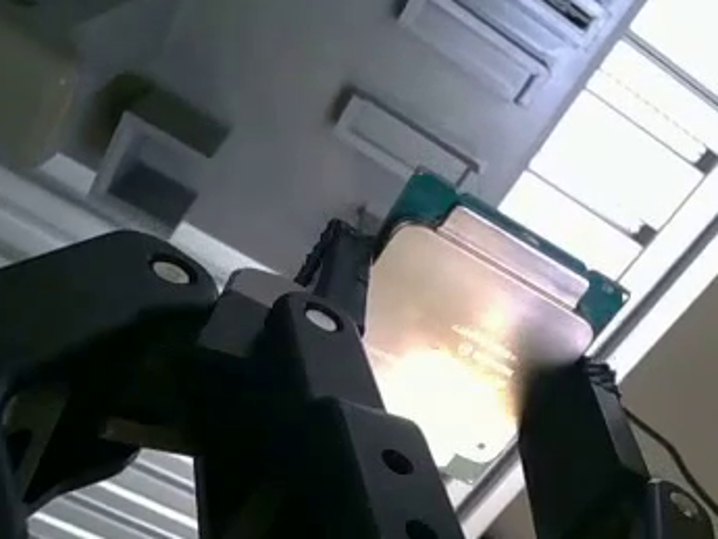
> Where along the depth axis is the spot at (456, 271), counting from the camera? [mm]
The camera is 138mm from the spot at (456, 271).
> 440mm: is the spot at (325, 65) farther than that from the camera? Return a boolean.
false
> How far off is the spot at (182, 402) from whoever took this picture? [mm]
Roughly 104mm from the viewpoint.
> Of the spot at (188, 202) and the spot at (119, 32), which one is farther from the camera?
Probably the spot at (188, 202).
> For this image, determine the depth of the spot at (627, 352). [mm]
That's 375mm.
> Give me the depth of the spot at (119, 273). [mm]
Around 103mm.
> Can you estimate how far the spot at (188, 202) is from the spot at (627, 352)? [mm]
Straight line: 207mm.
